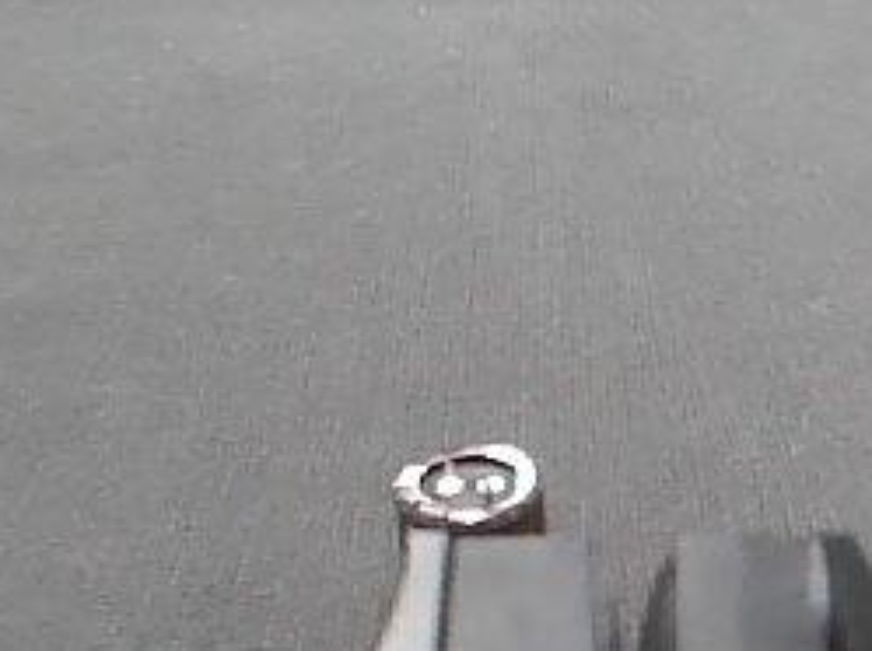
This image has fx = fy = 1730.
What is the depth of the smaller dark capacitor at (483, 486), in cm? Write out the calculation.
True size ≈ 3.5 cm
Edges: (390, 486), (541, 486)
Size in pixels = 541 - 390 = 151 px
Depth = focal length × true size / size in pixels = 1730 × 3.5 / 151 = 40.1 cm
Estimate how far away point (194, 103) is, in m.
0.714
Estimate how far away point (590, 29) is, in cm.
79.7
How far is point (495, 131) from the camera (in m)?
0.680
